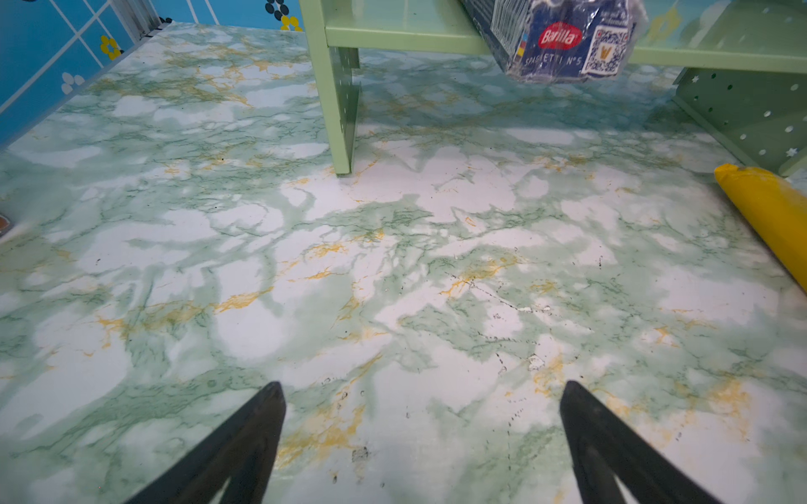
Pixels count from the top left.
Say whether the Barilla box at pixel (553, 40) is less than 0.2 m from the pincer tips. Yep.
